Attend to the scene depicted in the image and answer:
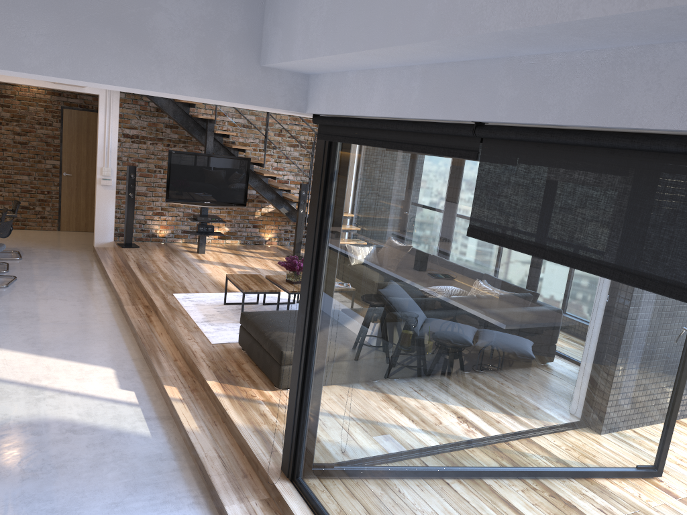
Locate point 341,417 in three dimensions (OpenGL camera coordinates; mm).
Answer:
(-12, -750, -2959)

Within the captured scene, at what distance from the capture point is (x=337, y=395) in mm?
2998

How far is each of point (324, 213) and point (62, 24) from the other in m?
1.43

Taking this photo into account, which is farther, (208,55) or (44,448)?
(44,448)

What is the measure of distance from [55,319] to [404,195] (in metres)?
4.91

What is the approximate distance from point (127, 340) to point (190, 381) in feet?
4.31

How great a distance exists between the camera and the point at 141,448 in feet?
12.9

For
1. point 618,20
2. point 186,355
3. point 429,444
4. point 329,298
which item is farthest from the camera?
point 186,355

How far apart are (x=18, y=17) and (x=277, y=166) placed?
785 centimetres

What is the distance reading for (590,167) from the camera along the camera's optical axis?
1.56m

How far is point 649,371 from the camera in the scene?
152cm

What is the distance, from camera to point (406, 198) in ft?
8.11

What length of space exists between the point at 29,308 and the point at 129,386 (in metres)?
2.27

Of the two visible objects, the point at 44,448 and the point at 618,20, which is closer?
the point at 618,20

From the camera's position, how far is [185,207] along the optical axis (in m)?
9.57

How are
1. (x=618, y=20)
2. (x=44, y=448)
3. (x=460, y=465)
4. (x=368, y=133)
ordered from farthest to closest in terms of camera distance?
(x=44, y=448)
(x=368, y=133)
(x=460, y=465)
(x=618, y=20)

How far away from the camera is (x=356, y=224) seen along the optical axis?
9.30 ft

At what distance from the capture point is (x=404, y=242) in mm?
2479

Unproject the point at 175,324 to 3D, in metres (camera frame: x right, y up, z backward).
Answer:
(-1.63, -0.57, -5.79)

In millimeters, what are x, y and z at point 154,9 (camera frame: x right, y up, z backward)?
(-801, 1093, -2524)

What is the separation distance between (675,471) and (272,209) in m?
9.17

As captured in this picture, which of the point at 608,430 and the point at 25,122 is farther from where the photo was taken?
the point at 25,122

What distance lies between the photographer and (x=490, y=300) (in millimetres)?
2028
